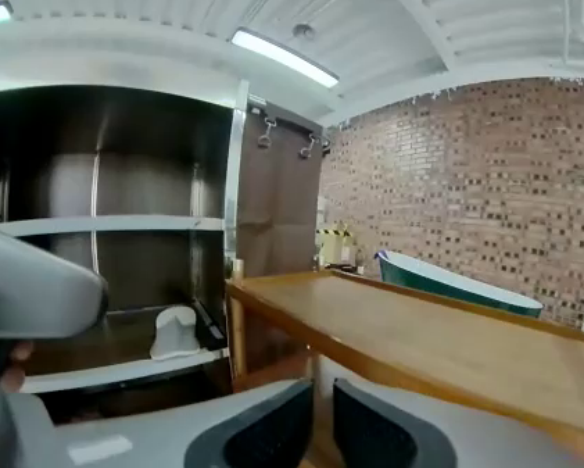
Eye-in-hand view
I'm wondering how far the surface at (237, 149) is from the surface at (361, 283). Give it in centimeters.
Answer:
40
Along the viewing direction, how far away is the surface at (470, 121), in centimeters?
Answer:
153
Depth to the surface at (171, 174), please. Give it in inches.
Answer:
29
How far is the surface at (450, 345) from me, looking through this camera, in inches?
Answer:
7
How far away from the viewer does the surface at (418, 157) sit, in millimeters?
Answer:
1983
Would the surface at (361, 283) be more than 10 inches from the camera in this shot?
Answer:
yes
